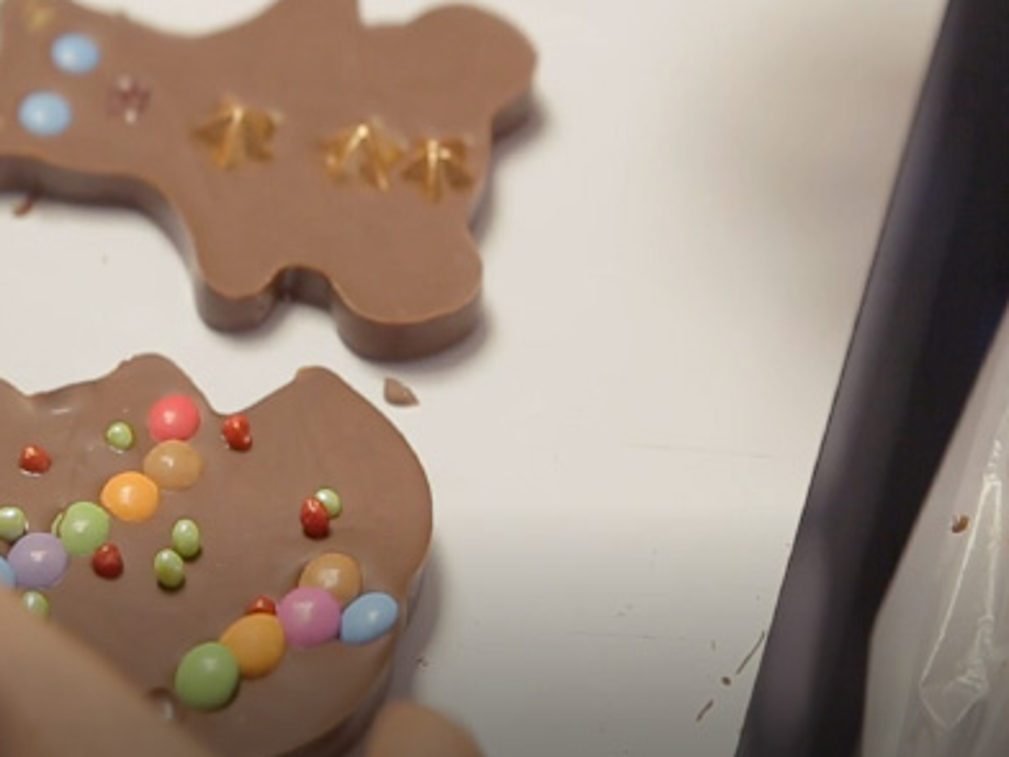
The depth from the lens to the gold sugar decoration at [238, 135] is 51.1 centimeters.
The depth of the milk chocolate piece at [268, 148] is 51.2 centimeters.
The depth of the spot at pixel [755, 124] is 54.4 centimeters.
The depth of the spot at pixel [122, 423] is 47.3 centimeters.
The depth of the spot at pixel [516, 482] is 48.4 centimeters.
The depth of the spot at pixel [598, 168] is 53.0 centimeters.
